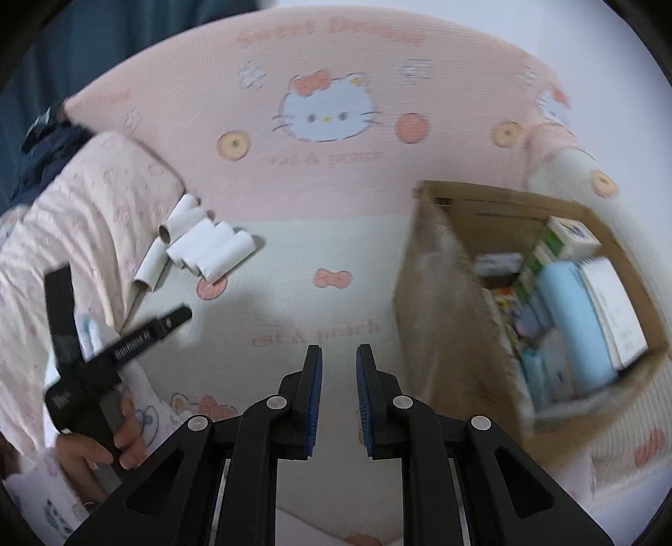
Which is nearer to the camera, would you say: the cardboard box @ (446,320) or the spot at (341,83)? cardboard box @ (446,320)
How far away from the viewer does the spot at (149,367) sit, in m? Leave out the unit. 0.284
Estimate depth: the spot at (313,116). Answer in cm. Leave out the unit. 42.4
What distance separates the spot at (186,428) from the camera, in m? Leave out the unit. 0.061
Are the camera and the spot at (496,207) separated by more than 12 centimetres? yes
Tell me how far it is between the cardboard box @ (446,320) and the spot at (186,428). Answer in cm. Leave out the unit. 17.5
